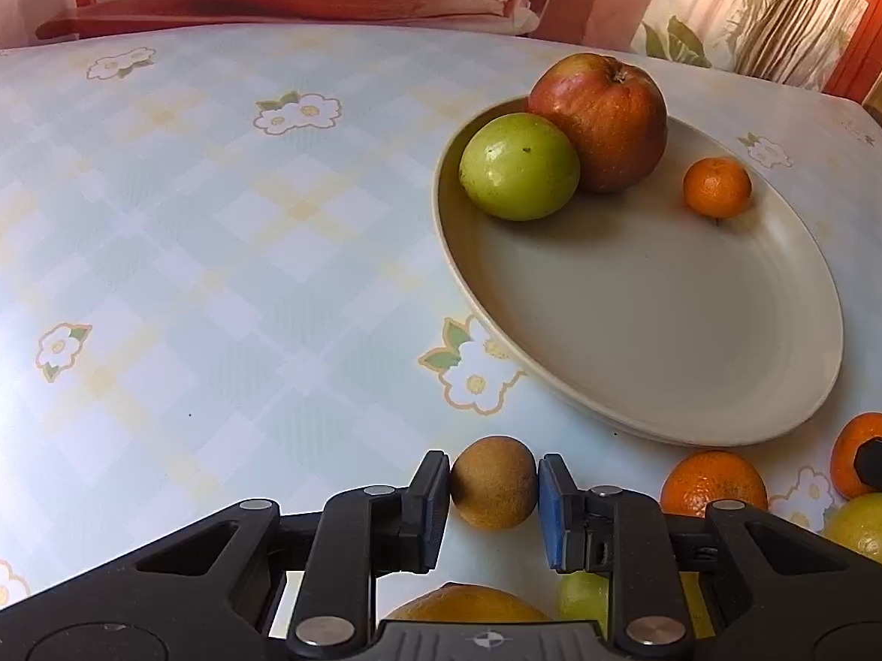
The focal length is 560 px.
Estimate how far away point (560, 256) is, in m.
0.236
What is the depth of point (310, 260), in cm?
21.2
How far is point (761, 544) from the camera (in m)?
0.084
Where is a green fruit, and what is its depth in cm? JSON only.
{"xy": [518, 165], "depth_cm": 21.1}
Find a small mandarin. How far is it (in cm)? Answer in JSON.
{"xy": [717, 188], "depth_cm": 25.7}
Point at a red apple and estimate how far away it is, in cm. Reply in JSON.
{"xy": [599, 120], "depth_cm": 22.8}
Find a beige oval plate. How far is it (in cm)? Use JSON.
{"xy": [652, 304], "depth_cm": 23.5}
